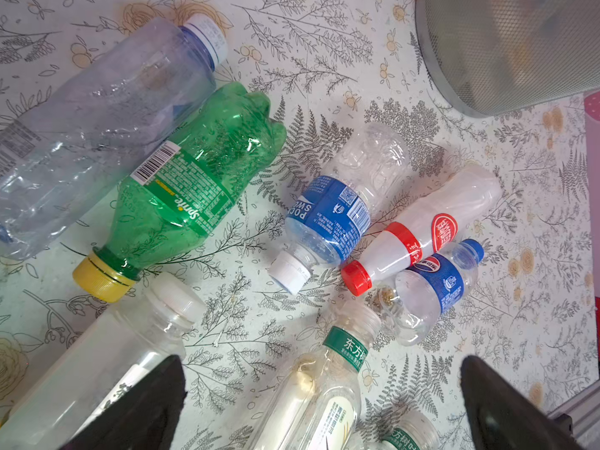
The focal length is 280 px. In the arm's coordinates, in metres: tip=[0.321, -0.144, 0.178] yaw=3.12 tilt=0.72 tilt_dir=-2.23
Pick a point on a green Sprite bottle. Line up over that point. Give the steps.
Green Sprite bottle: pixel (194, 179)
Where the gripper would land: (229, 290)
Gap right in the image: about -0.035 m
Gap up in the image: about 0.076 m
Image right, in the arm's axes = (cos(yaw), sin(yaw)) = (cos(3.12), sin(3.12)) = (-1.000, 0.022)
Image up, in the arm's axes = (-sin(yaw), cos(yaw)) = (-0.022, -1.000)
Move = gap right * image right + gap up * image up = -0.035 * (-1.000, 0.022) + 0.076 * (-0.022, -1.000) = (0.033, -0.077) m
Target = tip + move = (0.321, -0.144) + (0.033, -0.077) = (0.354, -0.221) m
Distance to move = sqrt(0.033^2 + (-0.077)^2) = 0.084 m
Lined up before moving (within 0.02 m)? 0.084 >= 0.02, so no
